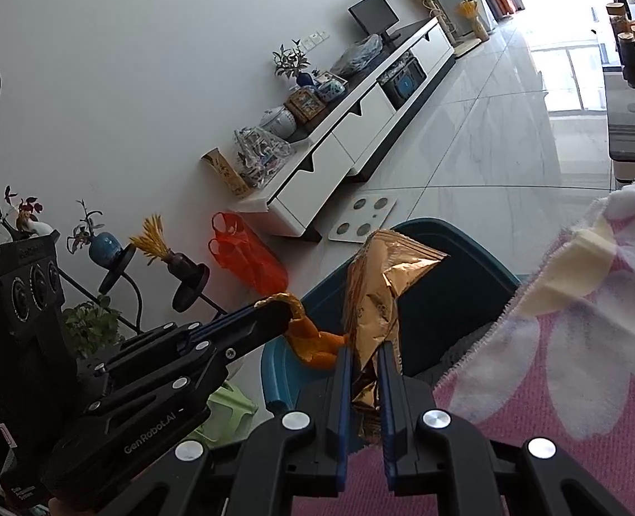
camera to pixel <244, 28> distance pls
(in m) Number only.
1.625
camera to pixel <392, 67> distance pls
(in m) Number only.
1.826
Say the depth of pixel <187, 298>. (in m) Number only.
1.446
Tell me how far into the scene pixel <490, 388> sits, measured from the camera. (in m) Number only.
0.112
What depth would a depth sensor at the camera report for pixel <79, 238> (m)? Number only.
1.139
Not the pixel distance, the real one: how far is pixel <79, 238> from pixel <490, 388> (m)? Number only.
1.460
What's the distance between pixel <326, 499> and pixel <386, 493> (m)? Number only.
0.029
